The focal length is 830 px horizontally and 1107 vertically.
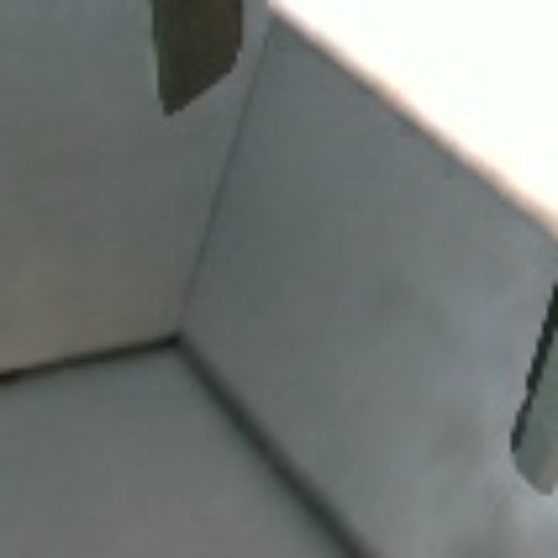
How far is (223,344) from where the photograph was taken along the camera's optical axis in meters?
0.553

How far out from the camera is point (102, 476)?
0.451 meters

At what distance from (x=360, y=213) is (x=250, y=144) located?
3.96 inches

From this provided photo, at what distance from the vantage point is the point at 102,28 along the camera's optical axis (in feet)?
1.821

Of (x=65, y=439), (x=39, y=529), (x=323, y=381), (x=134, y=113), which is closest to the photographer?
(x=39, y=529)

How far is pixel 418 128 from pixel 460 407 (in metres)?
0.165

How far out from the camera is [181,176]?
58.7 cm

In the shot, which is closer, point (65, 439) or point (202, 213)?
point (65, 439)

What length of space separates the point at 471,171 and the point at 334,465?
0.181 m

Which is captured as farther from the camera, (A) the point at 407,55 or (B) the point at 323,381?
(A) the point at 407,55

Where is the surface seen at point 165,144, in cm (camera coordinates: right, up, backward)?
(-7.7, 6.8, -57.9)

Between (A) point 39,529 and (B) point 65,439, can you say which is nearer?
(A) point 39,529

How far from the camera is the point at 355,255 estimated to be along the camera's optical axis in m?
0.556

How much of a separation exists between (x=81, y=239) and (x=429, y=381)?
8.86 inches

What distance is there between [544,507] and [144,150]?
31.0cm

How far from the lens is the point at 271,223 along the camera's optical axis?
0.585 meters

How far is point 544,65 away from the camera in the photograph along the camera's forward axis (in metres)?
0.617

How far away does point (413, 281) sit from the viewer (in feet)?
1.761

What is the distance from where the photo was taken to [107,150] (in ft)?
1.785

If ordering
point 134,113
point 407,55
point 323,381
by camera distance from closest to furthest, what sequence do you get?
point 323,381 < point 134,113 < point 407,55

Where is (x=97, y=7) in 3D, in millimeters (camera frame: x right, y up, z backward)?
(-118, 131, -555)

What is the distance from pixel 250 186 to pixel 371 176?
8.8cm

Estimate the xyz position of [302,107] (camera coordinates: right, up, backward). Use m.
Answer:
(0.018, 0.093, -0.619)
